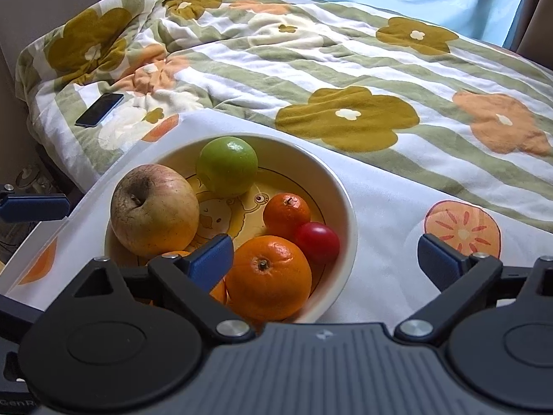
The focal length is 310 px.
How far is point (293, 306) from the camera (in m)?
0.179
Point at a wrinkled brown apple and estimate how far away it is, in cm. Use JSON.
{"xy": [155, 211], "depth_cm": 18.4}
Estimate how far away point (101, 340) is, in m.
0.044
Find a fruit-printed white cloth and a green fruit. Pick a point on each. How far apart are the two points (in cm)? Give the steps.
Fruit-printed white cloth: pixel (387, 287), depth ~ 22.4 cm
Green fruit: pixel (227, 166), depth ~ 24.2 cm
Gap across the image ~ 15.7 cm
Depth gap = 24.2 - 22.4 = 1.8 cm
Total distance = sqrt(gap across the image**2 + depth gap**2) = sqrt(15.7**2 + 1.8**2) = 15.8 cm
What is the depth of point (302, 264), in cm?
19.1
